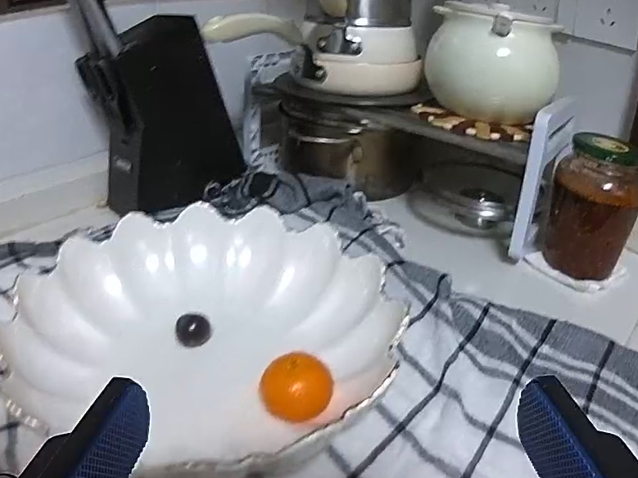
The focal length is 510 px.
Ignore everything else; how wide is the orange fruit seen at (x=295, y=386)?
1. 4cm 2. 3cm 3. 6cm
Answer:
1
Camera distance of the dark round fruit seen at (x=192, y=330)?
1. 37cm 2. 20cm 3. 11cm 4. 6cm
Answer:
1
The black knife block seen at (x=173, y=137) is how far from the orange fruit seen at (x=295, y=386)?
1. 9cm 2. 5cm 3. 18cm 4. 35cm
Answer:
4
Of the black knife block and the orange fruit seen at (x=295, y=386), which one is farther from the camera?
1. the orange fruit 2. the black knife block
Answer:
2
